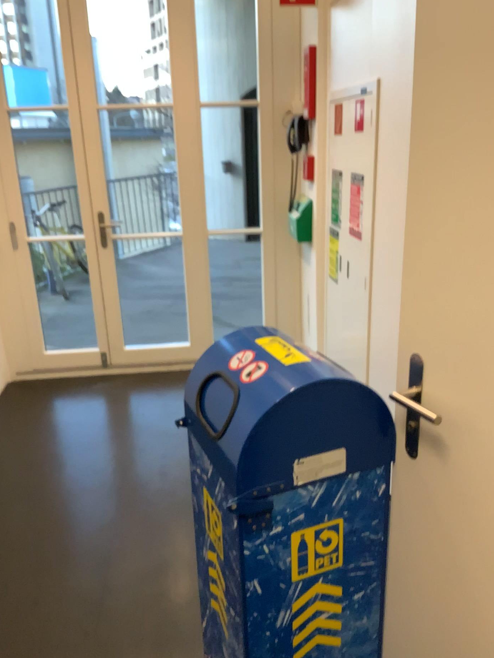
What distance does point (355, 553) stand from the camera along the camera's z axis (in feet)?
4.32

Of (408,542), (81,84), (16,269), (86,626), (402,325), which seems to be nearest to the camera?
(402,325)

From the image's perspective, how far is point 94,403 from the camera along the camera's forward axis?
362 cm

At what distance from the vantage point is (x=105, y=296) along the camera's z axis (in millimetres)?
3820

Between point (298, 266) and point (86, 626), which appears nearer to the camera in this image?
point (86, 626)

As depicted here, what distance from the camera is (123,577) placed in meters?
2.14

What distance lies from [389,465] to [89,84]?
121 inches

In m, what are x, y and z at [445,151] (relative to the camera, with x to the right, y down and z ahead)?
(0.34, -0.30, 0.98)

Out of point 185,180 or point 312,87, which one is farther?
point 185,180

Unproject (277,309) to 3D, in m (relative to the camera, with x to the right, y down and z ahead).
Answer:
(0.21, -0.14, 3.99)

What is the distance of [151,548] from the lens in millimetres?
2291

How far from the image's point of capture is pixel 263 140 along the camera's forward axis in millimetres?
3530

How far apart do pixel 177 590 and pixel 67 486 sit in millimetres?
910

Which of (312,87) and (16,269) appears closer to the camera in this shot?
(312,87)

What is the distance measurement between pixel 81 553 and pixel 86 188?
7.37 ft

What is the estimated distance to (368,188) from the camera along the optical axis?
2.45 metres

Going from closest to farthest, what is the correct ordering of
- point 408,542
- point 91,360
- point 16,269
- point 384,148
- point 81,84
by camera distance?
point 408,542 < point 384,148 < point 81,84 < point 16,269 < point 91,360

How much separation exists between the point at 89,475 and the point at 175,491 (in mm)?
466

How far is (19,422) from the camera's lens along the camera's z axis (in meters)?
3.39

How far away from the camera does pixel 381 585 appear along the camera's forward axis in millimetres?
1385

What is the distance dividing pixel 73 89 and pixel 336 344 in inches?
85.8

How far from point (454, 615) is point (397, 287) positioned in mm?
1328

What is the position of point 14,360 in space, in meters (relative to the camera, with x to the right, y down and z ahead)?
(-1.59, 0.21, 3.91)
